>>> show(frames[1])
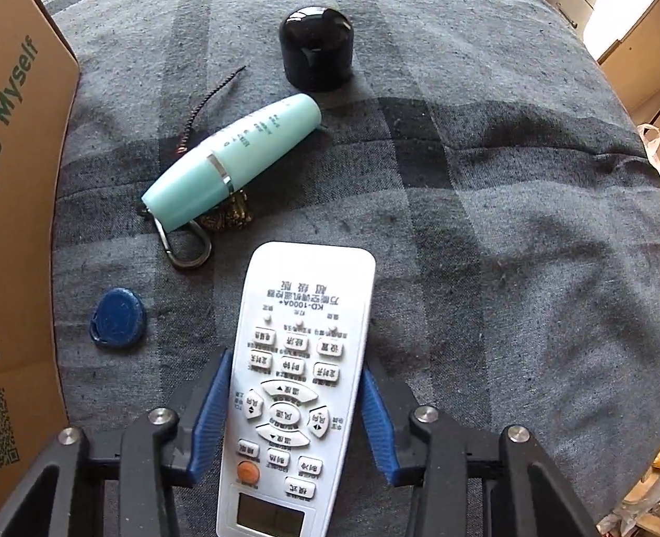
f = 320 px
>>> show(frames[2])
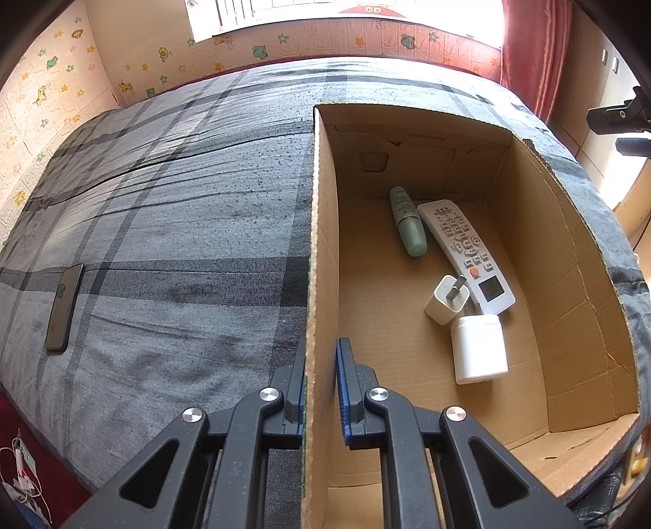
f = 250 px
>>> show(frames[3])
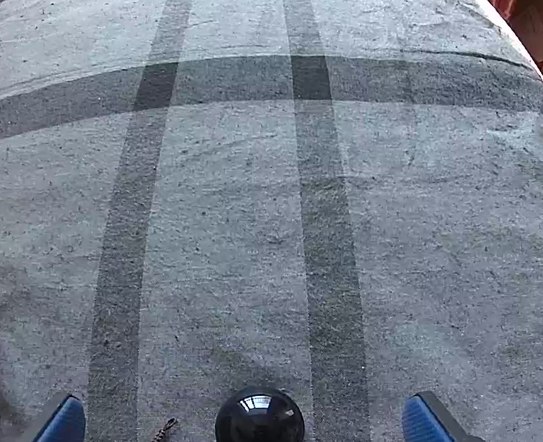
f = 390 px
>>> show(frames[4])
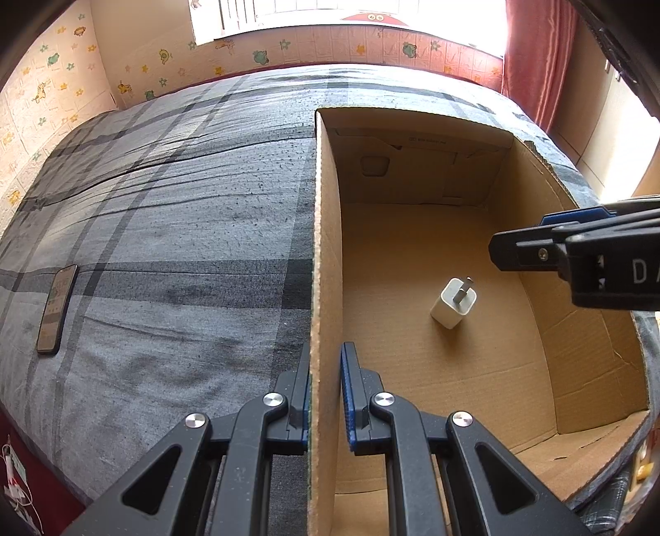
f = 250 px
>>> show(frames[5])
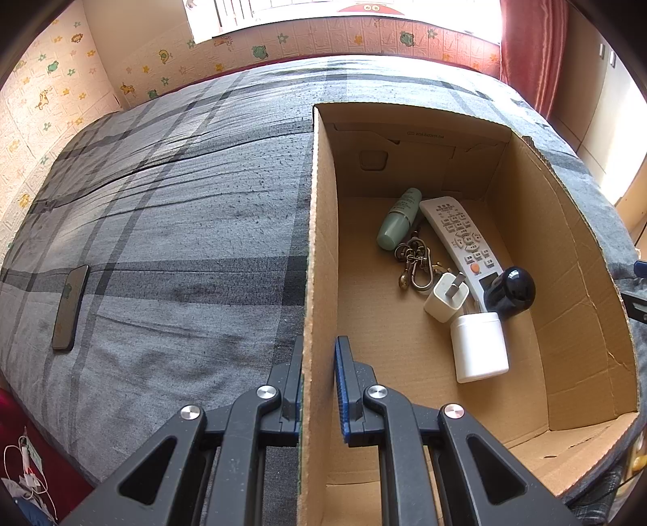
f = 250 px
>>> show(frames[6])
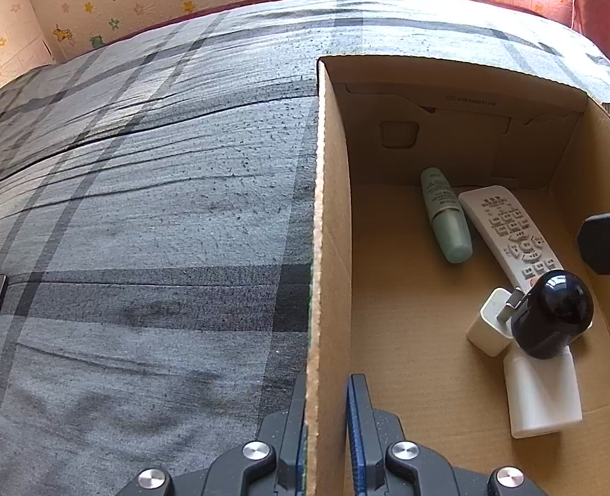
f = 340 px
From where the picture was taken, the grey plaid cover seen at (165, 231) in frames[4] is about 28 centimeters away.
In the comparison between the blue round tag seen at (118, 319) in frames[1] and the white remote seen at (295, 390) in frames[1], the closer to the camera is the white remote.
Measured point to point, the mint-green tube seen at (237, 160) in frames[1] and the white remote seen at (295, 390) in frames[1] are 9 centimeters apart.
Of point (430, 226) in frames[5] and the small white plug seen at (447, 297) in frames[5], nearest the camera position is the small white plug seen at (447, 297) in frames[5].
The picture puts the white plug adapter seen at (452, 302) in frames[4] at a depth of 18 centimeters.
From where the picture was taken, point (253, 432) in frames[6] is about 17 centimeters away.
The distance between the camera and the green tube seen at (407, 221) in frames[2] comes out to 22 centimeters.
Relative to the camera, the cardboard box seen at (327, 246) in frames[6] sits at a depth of 11 centimeters.
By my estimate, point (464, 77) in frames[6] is 20 centimeters from the camera.
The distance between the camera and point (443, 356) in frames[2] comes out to 18 centimeters.
